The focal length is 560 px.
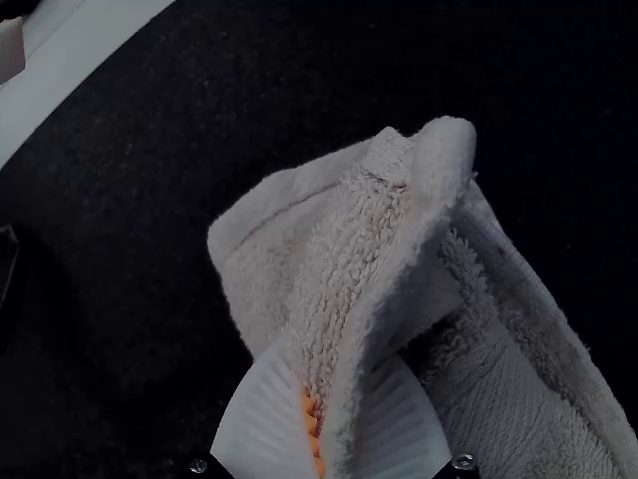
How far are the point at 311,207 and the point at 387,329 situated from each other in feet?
0.144

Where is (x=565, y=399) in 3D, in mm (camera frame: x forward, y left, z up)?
(137, -67, -42)

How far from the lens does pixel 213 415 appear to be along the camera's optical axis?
207mm

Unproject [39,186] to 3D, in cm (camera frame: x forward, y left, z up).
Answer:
(33.3, 20.0, 4.4)

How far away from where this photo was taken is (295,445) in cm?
11.0

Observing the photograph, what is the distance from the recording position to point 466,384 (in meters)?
0.138

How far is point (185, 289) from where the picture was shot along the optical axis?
236 mm

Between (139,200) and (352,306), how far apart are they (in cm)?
18.7

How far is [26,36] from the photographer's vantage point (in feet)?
1.667

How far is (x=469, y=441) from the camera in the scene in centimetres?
13.6

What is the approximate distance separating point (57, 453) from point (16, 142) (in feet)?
0.892

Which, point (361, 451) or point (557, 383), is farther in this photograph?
point (557, 383)

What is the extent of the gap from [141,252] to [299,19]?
0.481ft

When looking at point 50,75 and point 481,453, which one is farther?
point 50,75

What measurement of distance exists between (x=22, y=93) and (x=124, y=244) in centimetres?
28.9

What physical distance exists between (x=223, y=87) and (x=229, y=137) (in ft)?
0.121

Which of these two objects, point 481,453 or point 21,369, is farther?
point 21,369

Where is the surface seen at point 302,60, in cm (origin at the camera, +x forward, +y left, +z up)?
(25.7, 1.2, 9.3)

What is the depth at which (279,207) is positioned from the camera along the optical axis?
0.503 feet

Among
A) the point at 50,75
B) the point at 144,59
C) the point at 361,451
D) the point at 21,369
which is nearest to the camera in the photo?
the point at 361,451

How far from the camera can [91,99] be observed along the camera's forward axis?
0.340 meters

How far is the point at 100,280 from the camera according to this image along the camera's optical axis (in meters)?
0.265

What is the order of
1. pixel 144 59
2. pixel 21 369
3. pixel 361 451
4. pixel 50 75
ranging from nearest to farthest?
pixel 361 451, pixel 21 369, pixel 144 59, pixel 50 75
